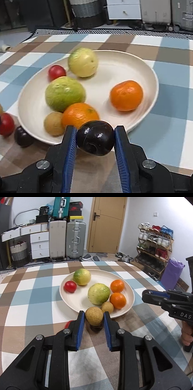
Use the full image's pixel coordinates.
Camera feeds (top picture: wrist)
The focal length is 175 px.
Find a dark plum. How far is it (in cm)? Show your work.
Pixel: (95, 138)
Opposite edges: (95, 120), (95, 155)
Size in pixels = 155 - 120 = 35 px
True size ≈ 2.4 cm
Depth = focal length × true size / size in pixels = 175 × 2.4 / 35 = 12.0 cm
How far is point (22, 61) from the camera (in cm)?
41.2
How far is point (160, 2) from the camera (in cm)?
137.5
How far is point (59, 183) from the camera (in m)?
0.07
